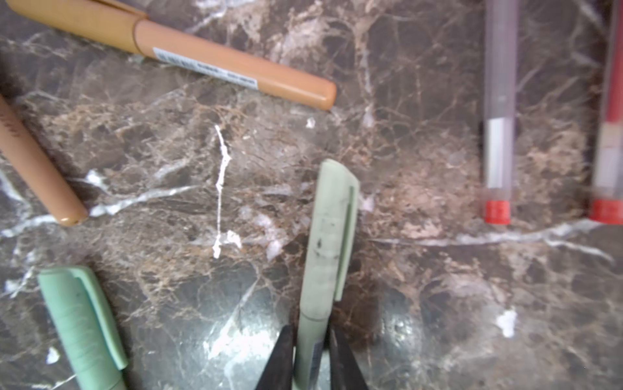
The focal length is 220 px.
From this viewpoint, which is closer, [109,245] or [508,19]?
[508,19]

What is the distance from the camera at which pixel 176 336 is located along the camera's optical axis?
0.10 meters

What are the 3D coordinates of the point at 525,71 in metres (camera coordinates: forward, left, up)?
(0.084, -0.083, 0.045)

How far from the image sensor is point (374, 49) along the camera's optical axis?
0.09 m

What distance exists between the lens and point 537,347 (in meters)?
0.09

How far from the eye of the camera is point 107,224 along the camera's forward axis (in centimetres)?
10.3

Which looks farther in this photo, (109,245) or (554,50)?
(109,245)

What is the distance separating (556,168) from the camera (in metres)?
0.09

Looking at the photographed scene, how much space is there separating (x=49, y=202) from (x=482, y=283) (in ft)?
0.62

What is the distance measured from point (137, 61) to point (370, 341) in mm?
155

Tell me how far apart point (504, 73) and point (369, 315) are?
0.11 m

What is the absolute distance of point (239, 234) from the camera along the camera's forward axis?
0.10 metres

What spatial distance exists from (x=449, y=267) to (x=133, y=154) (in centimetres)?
14.7

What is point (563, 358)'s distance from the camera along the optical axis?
9.1cm

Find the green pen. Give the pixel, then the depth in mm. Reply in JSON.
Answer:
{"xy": [313, 317], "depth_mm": 86}

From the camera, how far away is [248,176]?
0.10 meters

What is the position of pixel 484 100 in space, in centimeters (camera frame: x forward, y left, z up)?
(8.6, -6.9, 3.5)

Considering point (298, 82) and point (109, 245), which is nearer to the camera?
point (298, 82)
